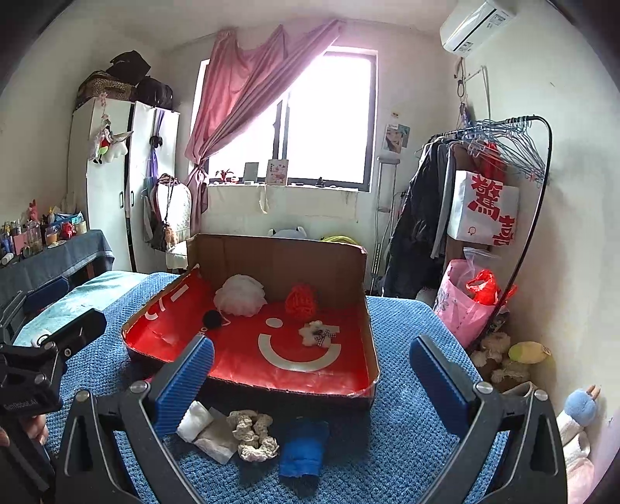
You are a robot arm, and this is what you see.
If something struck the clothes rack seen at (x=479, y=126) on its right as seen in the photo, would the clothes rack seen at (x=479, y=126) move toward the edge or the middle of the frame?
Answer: The middle
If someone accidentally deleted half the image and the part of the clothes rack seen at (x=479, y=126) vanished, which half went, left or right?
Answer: Right
